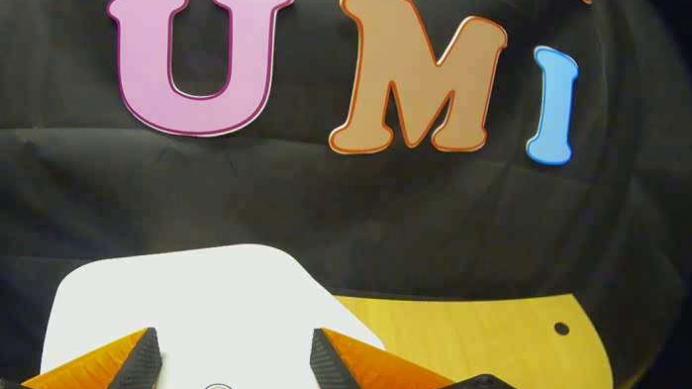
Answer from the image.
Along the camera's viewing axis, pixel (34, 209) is 40.7 centimetres out.
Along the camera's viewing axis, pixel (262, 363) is 15.0 centimetres out.
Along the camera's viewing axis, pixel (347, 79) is 45.1 centimetres out.
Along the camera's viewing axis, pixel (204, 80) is 42.3 centimetres out.
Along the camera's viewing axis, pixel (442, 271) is 67.0 centimetres out.
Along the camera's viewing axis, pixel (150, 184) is 47.7 centimetres out.
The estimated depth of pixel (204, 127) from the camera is 45.4 centimetres.
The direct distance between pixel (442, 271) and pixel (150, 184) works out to 63.8 centimetres.
